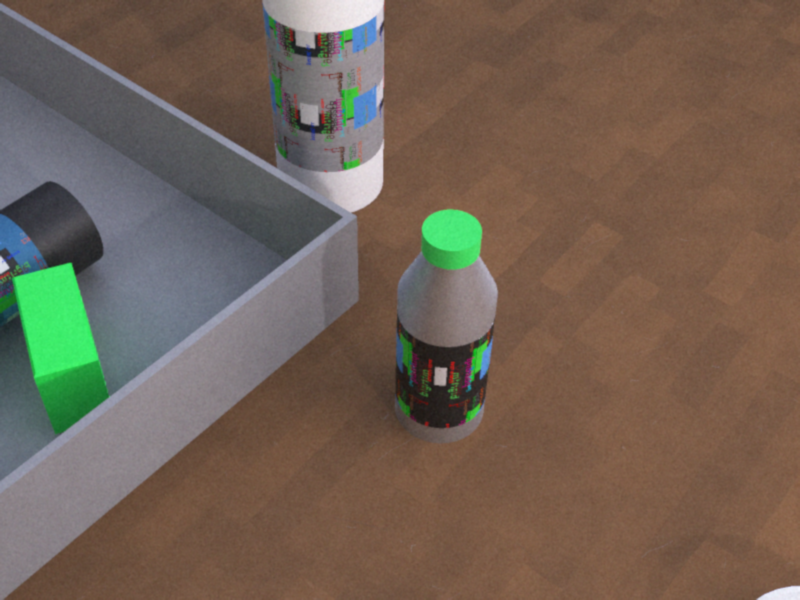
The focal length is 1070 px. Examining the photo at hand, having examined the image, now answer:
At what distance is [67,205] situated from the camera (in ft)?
2.202

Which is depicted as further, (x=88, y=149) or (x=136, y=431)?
(x=88, y=149)

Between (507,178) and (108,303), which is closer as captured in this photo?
(108,303)

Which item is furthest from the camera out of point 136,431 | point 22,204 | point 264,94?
point 264,94

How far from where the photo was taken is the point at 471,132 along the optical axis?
822 mm

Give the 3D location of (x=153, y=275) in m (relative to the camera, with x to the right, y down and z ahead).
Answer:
(-0.163, -0.016, 0.710)

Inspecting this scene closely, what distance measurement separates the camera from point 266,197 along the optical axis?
0.693 meters

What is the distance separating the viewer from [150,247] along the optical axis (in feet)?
2.388

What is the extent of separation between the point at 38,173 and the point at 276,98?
20.0 cm

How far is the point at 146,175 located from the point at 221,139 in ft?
0.358

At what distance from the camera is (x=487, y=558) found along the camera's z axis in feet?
1.890

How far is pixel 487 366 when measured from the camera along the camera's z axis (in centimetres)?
59.9

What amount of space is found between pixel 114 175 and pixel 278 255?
148 mm

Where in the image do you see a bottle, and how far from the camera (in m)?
[444,331], 0.553 m

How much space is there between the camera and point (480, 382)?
1.968ft

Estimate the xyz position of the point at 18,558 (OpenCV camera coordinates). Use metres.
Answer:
(-0.195, 0.132, 0.549)

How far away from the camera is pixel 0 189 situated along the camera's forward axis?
765 mm

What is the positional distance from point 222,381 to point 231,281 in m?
0.107
